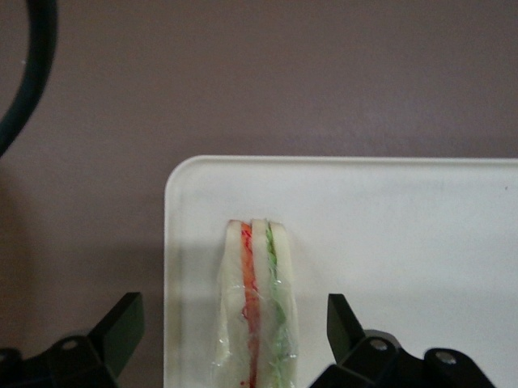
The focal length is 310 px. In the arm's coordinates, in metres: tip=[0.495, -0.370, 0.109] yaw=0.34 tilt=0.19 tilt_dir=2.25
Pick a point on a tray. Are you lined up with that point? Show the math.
Tray: at (405, 242)
Where the gripper would land: (250, 269)
Gap right in the image ~ 0.126 m
Gap up in the image ~ 0.016 m
Image right, in the arm's axes = (cos(yaw), sin(yaw)) = (cos(0.34), sin(0.34)) = (0.943, 0.333)
Image up, in the arm's axes = (-sin(yaw), cos(yaw)) = (-0.333, 0.943)
Move = gap right * image right + gap up * image up = 0.126 * (0.943, 0.333) + 0.016 * (-0.333, 0.943) = (0.113, 0.057) m
Goal = tip + move = (0.495, -0.370) + (0.113, 0.057) = (0.608, -0.313) m
Distance to move = sqrt(0.113**2 + 0.057**2) = 0.127 m
Lined up (within 0.02 m)? 0.127 >= 0.02, so no
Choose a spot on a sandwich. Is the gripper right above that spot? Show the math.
Sandwich: at (255, 304)
Where the gripper would land: (250, 269)
Gap right in the image ~ 0.004 m
Gap up in the image ~ -0.022 m
Image right, in the arm's axes = (cos(yaw), sin(yaw)) = (cos(0.34), sin(0.34)) = (0.943, 0.333)
Image up, in the arm's axes = (-sin(yaw), cos(yaw)) = (-0.333, 0.943)
Move = gap right * image right + gap up * image up = 0.004 * (0.943, 0.333) + (-0.022) * (-0.333, 0.943) = (0.011, -0.019) m
Goal = tip + move = (0.495, -0.370) + (0.011, -0.019) = (0.506, -0.389) m
Distance to move = sqrt(0.011**2 + (-0.019)**2) = 0.022 m
Lined up (within 0.02 m)? 0.022 >= 0.02, so no
